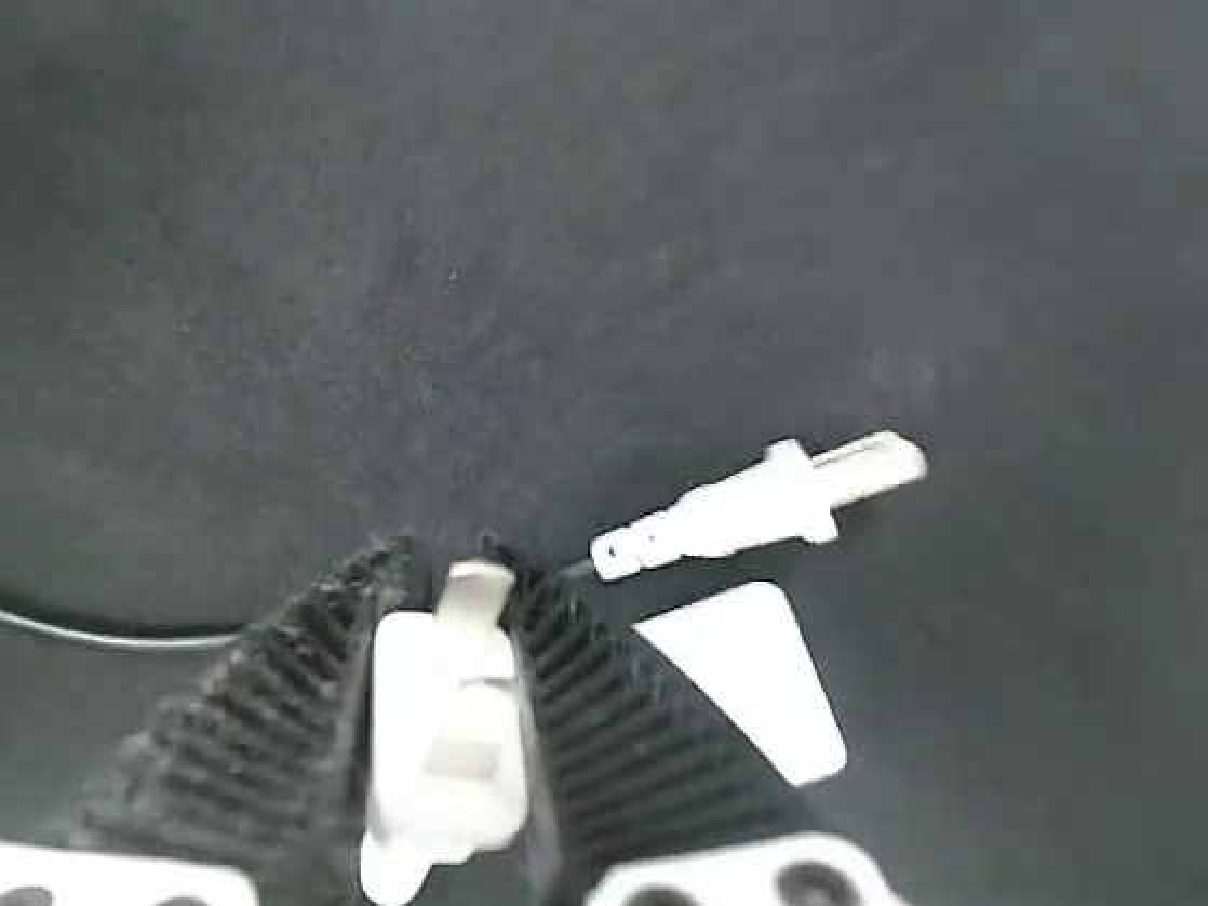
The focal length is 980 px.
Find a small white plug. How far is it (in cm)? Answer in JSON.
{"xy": [785, 498], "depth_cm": 15.6}
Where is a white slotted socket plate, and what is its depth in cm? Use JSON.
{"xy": [737, 643], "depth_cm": 16.0}
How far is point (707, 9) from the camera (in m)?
0.16
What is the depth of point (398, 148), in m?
0.16
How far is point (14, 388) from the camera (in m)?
0.16
